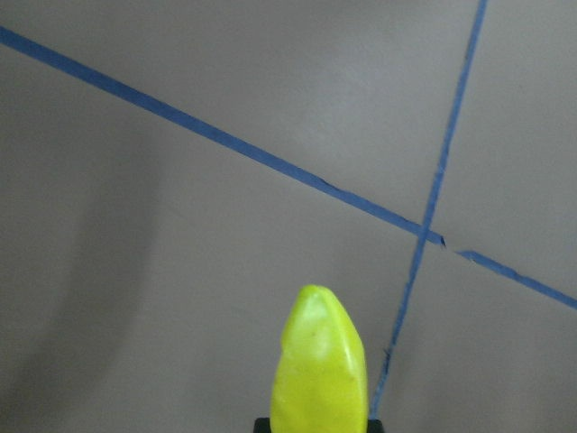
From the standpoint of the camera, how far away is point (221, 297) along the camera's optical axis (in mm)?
311

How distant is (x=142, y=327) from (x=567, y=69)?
1.663 feet

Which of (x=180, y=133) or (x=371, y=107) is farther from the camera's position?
(x=371, y=107)

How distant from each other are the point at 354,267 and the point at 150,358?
174mm

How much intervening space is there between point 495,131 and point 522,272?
14.8cm

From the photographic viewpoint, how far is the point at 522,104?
43.5 cm

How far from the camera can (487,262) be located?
0.413 meters

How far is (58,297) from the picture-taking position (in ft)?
0.887

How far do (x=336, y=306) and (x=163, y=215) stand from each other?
0.190 metres

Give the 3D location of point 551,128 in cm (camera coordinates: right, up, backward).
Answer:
(28.3, 9.8, -45.2)

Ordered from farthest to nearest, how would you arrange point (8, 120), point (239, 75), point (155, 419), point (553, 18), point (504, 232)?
point (553, 18), point (504, 232), point (239, 75), point (155, 419), point (8, 120)

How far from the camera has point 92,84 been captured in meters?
0.279

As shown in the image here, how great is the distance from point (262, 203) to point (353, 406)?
0.687 feet

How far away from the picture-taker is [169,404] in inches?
11.63

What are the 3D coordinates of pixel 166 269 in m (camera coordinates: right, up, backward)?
(-0.087, -0.036, -0.296)

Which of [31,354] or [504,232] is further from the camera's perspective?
[504,232]

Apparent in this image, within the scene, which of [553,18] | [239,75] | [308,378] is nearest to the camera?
[308,378]

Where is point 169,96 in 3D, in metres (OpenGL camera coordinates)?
(-0.085, 0.087, -0.298)

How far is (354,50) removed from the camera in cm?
35.7

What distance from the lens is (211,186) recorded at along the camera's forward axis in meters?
0.309

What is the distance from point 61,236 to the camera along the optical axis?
0.891 ft

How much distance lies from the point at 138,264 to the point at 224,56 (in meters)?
0.165

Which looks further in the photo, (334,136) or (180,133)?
(334,136)
